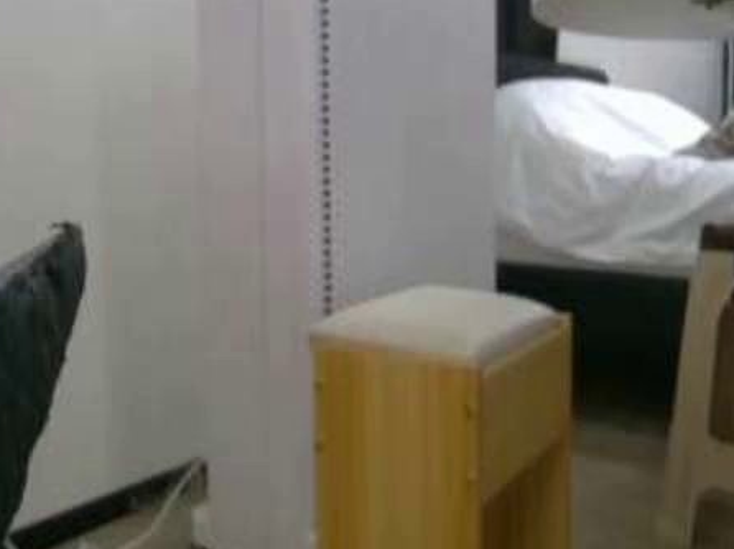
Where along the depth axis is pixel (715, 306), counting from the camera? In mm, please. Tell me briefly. The depth of pixel (715, 306) is 1592 mm.
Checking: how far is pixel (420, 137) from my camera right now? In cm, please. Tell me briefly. The camera sees pixel (420, 137) at a depth of 140.1 cm.
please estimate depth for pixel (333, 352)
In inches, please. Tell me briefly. The depth of pixel (333, 352) is 40.9 in.
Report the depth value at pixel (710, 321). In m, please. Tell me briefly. Pixel (710, 321) has a depth from the camera of 1.601 m.
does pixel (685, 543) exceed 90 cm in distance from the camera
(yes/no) Yes
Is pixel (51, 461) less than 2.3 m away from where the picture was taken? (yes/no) Yes
